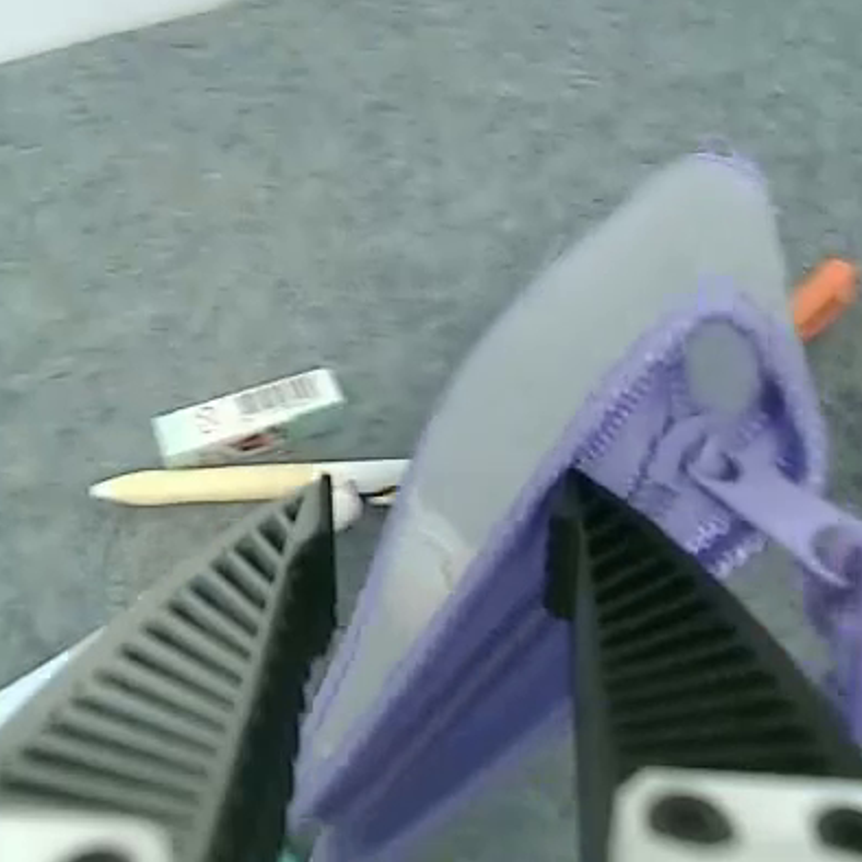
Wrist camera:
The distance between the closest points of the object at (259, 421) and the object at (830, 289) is 16.8 centimeters.
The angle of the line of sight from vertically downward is 32°.
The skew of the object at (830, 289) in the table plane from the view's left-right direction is 44°.
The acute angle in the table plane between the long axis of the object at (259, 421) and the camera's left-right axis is 22°.
